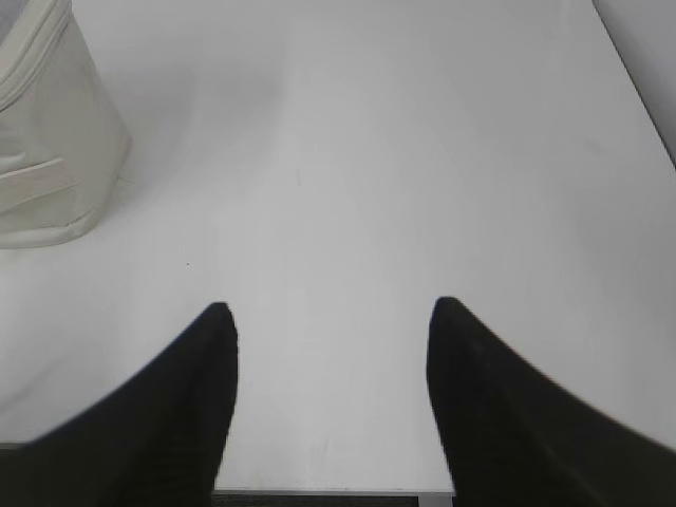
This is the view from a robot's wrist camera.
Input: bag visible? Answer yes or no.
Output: Yes.
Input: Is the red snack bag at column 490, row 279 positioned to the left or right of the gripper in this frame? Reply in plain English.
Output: No red snack bag in view, so I can't say.
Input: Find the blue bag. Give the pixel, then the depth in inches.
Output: I can't see the blue bag here.
